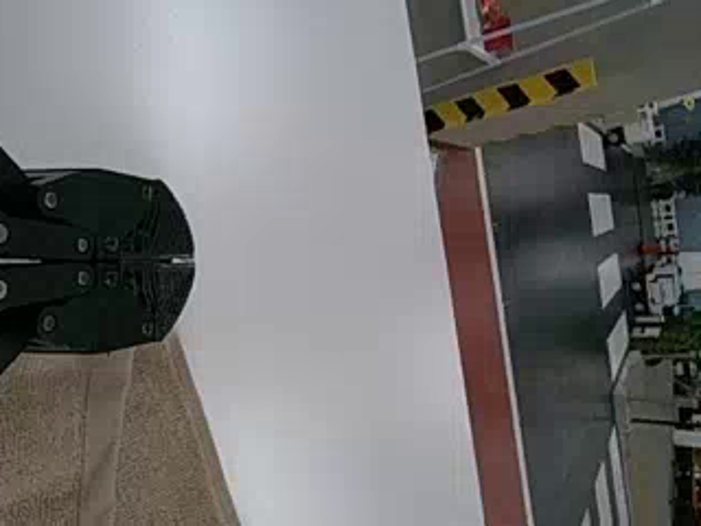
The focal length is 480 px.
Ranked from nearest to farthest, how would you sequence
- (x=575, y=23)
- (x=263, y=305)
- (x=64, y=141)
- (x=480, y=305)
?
(x=64, y=141) < (x=263, y=305) < (x=575, y=23) < (x=480, y=305)

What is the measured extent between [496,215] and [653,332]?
6.76 m

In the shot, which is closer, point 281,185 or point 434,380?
point 281,185

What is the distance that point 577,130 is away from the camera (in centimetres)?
578.0

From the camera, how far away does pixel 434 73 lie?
2038mm

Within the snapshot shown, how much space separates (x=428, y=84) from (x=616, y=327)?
19.251ft

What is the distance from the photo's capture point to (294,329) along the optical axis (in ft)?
1.12

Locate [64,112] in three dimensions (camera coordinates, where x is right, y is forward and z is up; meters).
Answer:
(-0.145, 0.239, 0.076)

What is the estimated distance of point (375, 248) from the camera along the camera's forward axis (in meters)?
0.43

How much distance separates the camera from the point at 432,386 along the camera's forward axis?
0.48 m

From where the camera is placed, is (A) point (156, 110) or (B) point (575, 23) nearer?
(A) point (156, 110)

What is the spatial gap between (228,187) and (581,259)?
553.6 cm

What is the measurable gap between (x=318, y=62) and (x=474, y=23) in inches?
59.03

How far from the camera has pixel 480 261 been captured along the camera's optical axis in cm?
284.9

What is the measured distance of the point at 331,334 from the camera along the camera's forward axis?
37.3 centimetres

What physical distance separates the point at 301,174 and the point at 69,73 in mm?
167

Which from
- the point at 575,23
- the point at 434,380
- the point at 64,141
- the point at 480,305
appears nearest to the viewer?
the point at 64,141

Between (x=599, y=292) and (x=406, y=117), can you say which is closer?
(x=406, y=117)

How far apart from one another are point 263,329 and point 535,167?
4170 mm

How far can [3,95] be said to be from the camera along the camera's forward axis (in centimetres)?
21.9

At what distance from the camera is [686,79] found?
1929 mm

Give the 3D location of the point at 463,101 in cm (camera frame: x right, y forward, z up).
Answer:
(48.3, 202.1, 69.0)

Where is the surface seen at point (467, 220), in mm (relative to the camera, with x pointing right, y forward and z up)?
(681, 2754, 249)
